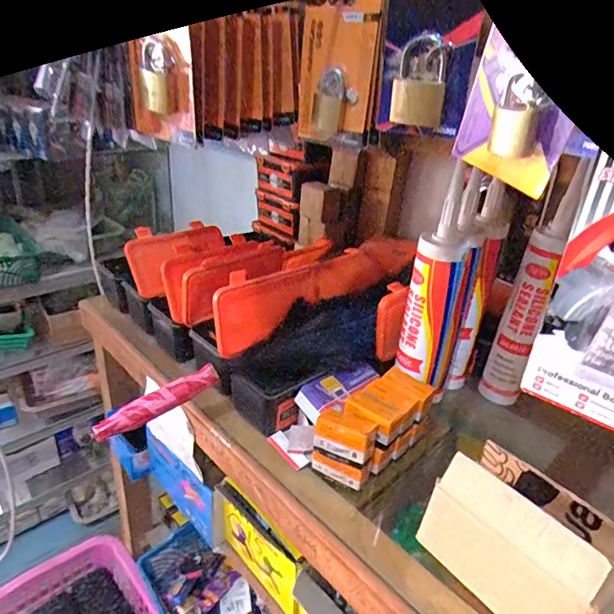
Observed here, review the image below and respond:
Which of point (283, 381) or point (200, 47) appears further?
point (283, 381)

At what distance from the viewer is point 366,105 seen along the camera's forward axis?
1.131 ft

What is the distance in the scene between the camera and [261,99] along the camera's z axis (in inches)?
16.01

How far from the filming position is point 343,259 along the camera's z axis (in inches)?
25.97

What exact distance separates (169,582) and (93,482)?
747 millimetres

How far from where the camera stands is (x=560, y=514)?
1.137 feet

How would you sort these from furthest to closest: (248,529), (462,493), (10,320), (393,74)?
1. (10,320)
2. (248,529)
3. (462,493)
4. (393,74)

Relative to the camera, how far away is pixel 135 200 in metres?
1.468

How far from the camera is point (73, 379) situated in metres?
1.276

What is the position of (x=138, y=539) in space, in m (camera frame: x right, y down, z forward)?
(-0.352, 0.486, 0.966)

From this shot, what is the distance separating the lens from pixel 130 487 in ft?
3.151

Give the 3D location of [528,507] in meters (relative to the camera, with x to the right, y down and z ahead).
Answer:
(0.155, 0.141, 0.323)

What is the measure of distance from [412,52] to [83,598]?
1.125 metres

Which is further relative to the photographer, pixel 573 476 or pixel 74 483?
pixel 74 483

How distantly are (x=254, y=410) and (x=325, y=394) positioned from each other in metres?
0.081

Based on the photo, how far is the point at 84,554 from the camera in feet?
3.147

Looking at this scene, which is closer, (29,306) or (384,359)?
(384,359)

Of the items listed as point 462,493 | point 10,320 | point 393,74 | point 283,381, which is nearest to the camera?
point 393,74

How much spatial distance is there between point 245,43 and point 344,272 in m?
0.329

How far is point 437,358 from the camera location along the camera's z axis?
48.9cm

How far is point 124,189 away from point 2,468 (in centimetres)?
84.7

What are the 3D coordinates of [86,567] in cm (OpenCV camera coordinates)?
(-45.8, 54.0, 95.9)

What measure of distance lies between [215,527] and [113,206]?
1160 mm
